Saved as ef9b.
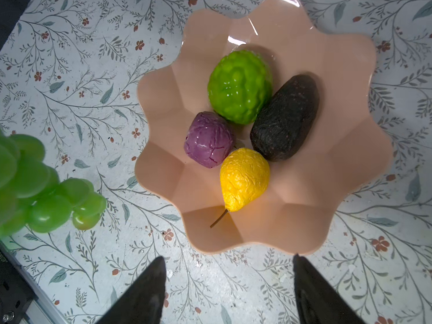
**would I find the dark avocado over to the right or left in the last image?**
right

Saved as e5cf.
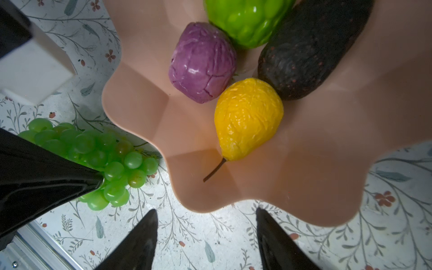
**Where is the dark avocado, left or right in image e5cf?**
right

